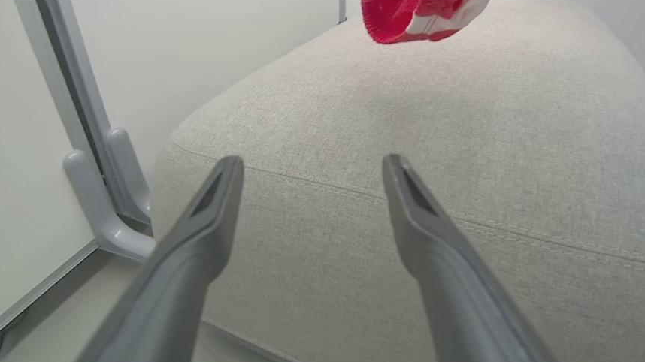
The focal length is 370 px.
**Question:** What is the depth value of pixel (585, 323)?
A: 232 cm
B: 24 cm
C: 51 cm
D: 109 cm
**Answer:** B

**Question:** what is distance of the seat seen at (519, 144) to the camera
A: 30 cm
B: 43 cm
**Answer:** A

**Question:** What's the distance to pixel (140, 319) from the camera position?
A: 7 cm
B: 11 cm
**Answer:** A

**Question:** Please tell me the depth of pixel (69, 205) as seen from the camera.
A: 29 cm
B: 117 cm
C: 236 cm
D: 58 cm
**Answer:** D

